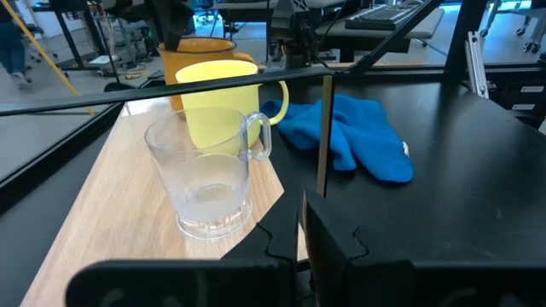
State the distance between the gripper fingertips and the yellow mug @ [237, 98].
19.9 centimetres
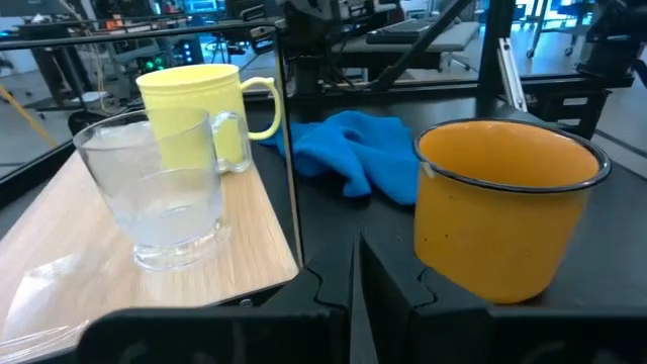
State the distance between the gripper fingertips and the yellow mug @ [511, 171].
19.7 centimetres
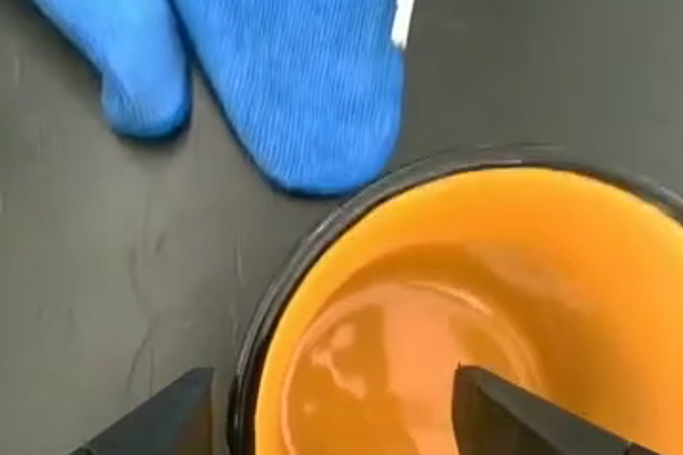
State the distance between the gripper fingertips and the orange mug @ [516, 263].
7.2 centimetres
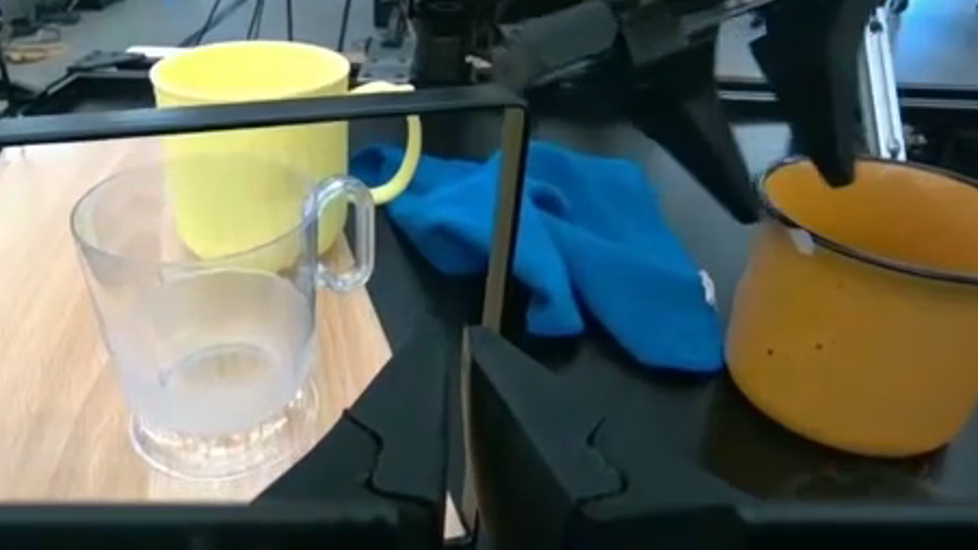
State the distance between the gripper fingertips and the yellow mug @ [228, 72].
24.9 centimetres
